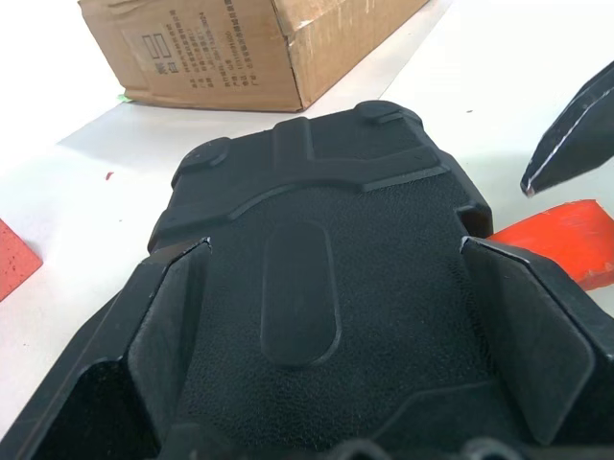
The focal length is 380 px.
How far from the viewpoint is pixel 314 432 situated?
7.8cm

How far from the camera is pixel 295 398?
0.084 meters

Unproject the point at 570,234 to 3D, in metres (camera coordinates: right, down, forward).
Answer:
(0.074, 0.001, 0.107)

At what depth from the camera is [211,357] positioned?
0.093 metres

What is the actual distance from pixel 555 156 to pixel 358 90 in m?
0.260

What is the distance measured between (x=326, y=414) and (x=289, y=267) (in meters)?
0.043

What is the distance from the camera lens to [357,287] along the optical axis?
10.2cm

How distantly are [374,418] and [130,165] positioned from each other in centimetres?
34.3

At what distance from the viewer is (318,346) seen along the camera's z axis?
91 millimetres

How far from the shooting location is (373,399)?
8.1cm

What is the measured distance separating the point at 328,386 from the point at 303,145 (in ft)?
0.367

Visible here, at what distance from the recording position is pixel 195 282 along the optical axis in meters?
0.088

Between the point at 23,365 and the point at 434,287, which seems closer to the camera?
the point at 434,287

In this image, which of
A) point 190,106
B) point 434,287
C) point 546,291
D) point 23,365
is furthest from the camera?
point 190,106

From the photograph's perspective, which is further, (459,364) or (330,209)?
(330,209)

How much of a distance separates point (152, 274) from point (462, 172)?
106mm

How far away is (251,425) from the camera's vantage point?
0.081 m

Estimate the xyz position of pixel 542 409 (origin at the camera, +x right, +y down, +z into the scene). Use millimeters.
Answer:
(42, 32, 68)

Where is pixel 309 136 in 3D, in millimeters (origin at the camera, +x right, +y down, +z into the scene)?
(0, -44, 176)

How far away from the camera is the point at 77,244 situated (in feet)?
0.918

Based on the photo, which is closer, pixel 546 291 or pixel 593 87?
pixel 546 291

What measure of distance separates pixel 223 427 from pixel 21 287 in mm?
256

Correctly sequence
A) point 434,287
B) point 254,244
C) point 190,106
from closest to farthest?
1. point 434,287
2. point 254,244
3. point 190,106
